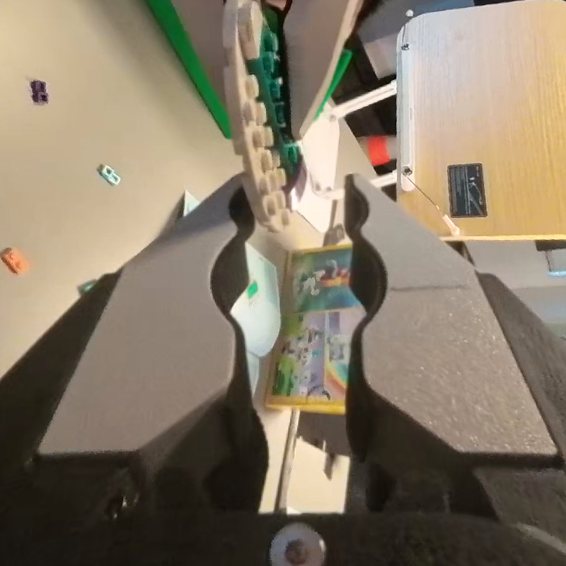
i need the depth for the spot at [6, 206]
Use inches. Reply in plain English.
From the lens, the spot at [6, 206] is about 13.0 in away.
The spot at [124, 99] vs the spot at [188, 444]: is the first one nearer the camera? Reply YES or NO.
NO
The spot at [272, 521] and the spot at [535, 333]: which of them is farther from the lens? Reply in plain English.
Between the spot at [272, 521] and the spot at [535, 333], the greater distance from the camera belongs to the spot at [535, 333].
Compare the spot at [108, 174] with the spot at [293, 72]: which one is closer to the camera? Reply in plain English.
Between the spot at [108, 174] and the spot at [293, 72], the lens is nearest to the spot at [293, 72].
